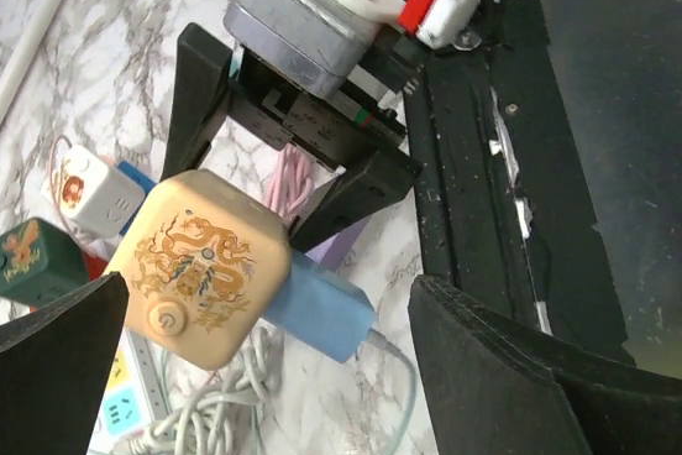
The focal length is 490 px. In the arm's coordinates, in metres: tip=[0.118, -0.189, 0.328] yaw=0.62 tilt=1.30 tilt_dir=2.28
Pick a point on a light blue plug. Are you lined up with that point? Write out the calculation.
Light blue plug: pixel (320, 308)
Spot straight below the gripper: (307, 321)
Gap right in the image ≈ 0.005 m
Gap up in the image ≈ 0.005 m
Image right, in the arm's axes = (cos(yaw), sin(yaw)) = (cos(0.62), sin(0.62)) = (0.814, 0.581)
Image up, in the arm's axes = (-sin(yaw), cos(yaw)) = (-0.581, 0.814)
Move = gap right × image right + gap up × image up = 0.005 × (0.814, 0.581) + 0.005 × (-0.581, 0.814) = (0.001, 0.007) m
Goal = tip + move = (0.118, -0.189) + (0.001, 0.007) = (0.119, -0.182) m
Distance to move = √(0.001² + 0.007²) = 0.007 m
Lined up (within 0.02 m)? 0.007 < 0.02, so yes
